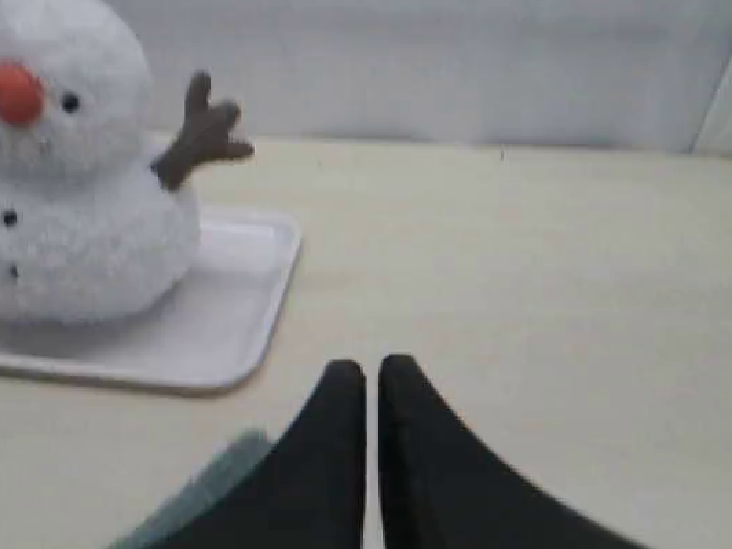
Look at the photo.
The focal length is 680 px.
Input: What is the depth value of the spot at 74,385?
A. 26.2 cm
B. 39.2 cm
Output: B. 39.2 cm
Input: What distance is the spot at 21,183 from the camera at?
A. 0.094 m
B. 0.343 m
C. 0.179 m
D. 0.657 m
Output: B. 0.343 m
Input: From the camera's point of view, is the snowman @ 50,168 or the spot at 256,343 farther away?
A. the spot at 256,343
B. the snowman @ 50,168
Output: A. the spot at 256,343
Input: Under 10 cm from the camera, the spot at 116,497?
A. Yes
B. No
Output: B. No
